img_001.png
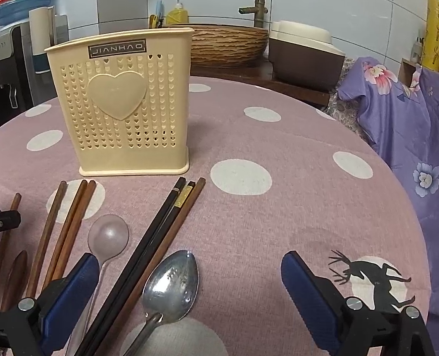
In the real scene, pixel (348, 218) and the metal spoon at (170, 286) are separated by 0.196 m, point to point.
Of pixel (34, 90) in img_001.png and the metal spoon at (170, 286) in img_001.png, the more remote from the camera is pixel (34, 90) in img_001.png.
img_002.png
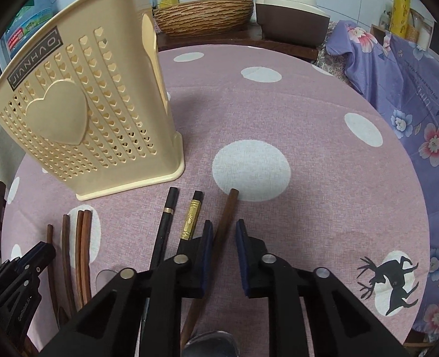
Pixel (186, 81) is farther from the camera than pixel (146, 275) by 0.190 m.
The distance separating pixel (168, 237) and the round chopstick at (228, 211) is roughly 0.050 m.
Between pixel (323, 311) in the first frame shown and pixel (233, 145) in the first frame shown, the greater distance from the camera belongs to pixel (233, 145) in the first frame shown.
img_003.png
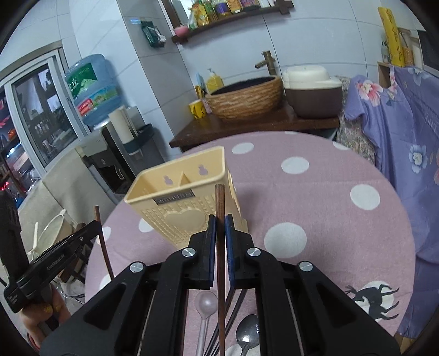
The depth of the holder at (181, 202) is 0.195 m.
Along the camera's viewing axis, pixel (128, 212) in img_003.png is 0.451 m out.
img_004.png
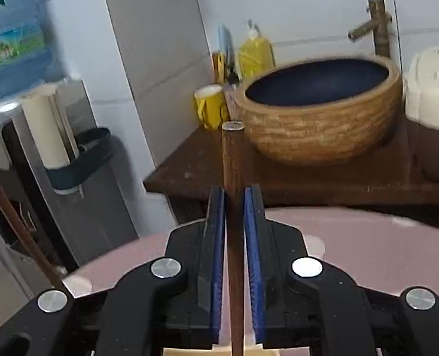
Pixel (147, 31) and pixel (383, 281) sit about 0.767 m from each other.
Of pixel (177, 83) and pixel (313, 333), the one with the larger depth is pixel (177, 83).
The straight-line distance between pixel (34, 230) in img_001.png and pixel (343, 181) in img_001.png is 0.359 m.
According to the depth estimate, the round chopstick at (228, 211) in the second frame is 0.133 m from the camera.
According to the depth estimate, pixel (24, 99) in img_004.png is 0.677 m from the camera.
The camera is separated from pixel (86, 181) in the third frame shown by 0.795 m.
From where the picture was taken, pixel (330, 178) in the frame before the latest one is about 0.306 m away.
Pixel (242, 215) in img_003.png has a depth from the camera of 0.318 m.
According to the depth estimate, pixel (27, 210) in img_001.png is 0.195 m from the camera.
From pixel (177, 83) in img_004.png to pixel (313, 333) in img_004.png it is 0.975 m.
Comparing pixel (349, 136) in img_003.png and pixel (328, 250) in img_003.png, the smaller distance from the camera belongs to pixel (328, 250) in img_003.png.
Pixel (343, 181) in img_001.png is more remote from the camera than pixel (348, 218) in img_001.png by 0.052 m.
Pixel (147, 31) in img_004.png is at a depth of 0.859 m.
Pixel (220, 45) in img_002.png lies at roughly 0.368 m from the camera.
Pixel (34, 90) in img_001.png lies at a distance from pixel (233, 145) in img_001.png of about 0.761 m.
